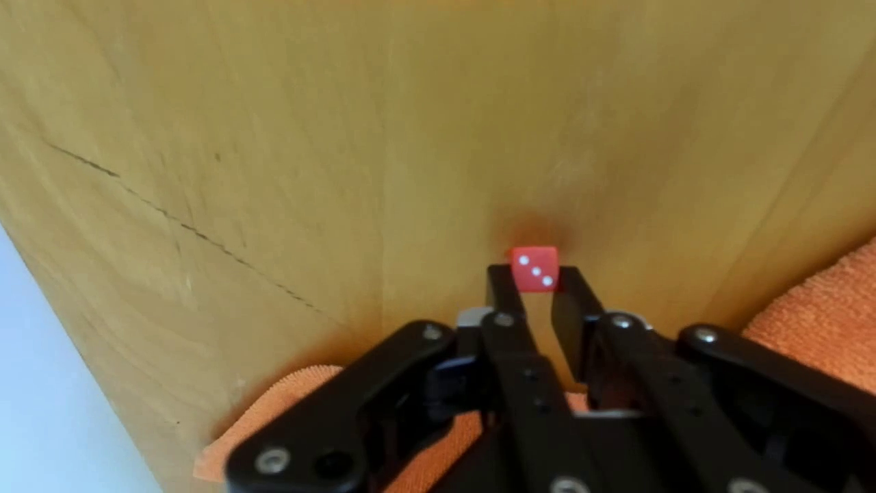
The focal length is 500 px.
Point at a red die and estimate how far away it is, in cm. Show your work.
Pixel: (536, 268)
Edge pixels: (510, 269), (559, 269)
Size in the image = 559 - 510 = 49 px
True size: about 1.6 cm
Depth = focal length * true size / size in the image = 500 * 1.6 / 49 = 16.3 cm
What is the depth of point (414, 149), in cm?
15.7
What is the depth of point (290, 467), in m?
0.080
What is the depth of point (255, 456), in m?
0.082
